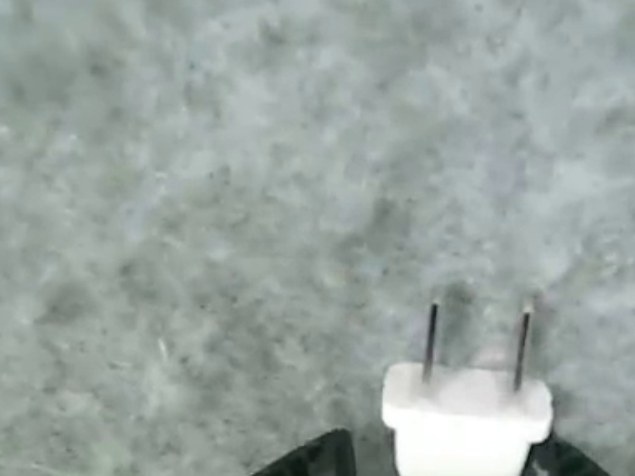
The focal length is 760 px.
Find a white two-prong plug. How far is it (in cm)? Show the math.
Pixel: (468, 425)
Opposite edges: (394, 458), (550, 426)
Span in pixels = √((550 - 394)² + (458 - 426)²) = 159 px
Actual span ≈ 2.4 cm
Distance = focal length · actual span / span in pixels = 760 · 2.4 / 159 = 11.5 cm
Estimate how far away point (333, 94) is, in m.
0.101
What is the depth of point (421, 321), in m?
0.116
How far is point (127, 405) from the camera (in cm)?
12.3
